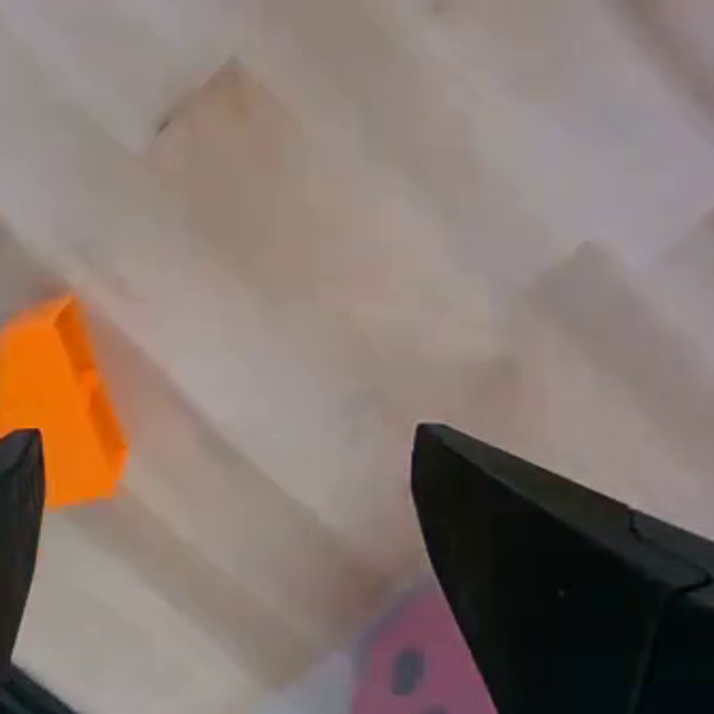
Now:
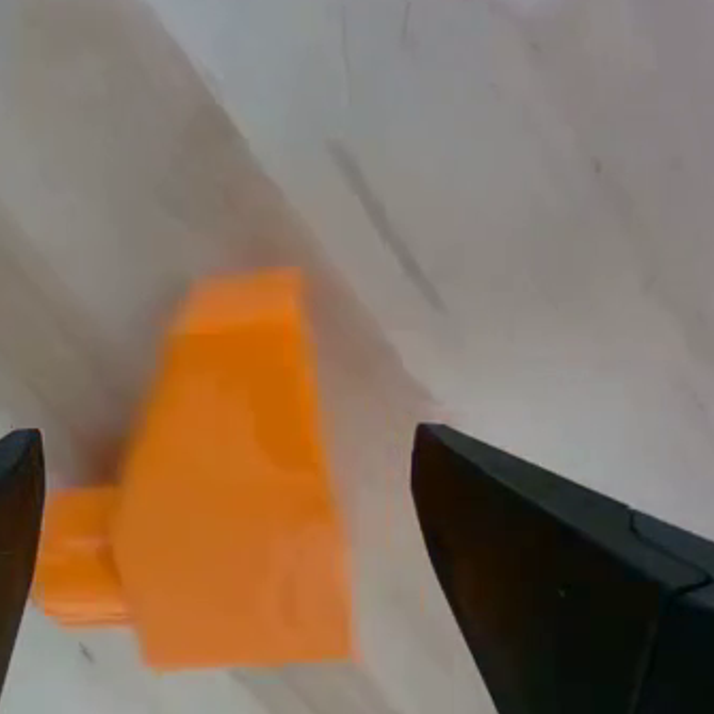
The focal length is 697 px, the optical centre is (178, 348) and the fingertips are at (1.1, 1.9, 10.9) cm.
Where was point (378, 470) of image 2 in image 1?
[125, 391]
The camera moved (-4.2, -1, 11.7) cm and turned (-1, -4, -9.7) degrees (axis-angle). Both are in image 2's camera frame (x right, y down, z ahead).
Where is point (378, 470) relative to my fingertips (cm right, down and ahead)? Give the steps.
Match in image 1: (125, 391)
Lens distortion: small
Corrected for the turn = (125, 391) rotated by (1, 4, 9.7) degrees = (168, 373)
Disparity in x = 168 - 378 = -210 px
Pixels from centre = 168 - 178 = -10 px
Depth = (focal length * move right - pixels from centre * move ahead) / disparity = (697 * (-4.2) - (-10) * 11.7) / (-210) = (-2927.4 - (-117)) / (-210) = -2810.4 / (-210) = 13.4 cm
Right of the camera = (x - centre x) * depth / focal length = (378 - 178) * 13.4 / 697 = 3.8 cm
Down from the camera = (y - centre y) * depth / focal length = (470 - 348) * 13.4 / 697 = 2.3 cm
Offset = (right, down, depth) - fingertips = (3.8, 2.3, 13.4) - (1.1, 1.9, 10.9) = (2.7, 0.4, 2.5) cm
If I closed now, would that point be between the fingertips? no
